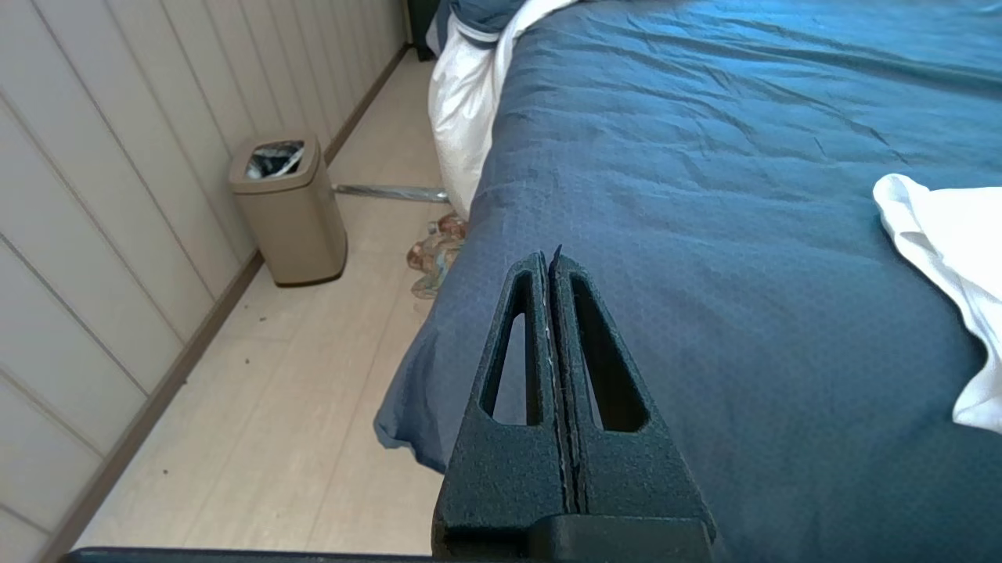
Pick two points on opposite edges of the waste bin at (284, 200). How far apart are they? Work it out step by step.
Physical span: about 31.3 cm
Endpoints: (265, 136), (310, 283)
Apparent span = sqrt((310 - 265)^2 + (283 - 136)^2) = 154 px
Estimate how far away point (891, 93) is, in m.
0.544
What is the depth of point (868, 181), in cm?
43.3
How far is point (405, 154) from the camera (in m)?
1.429
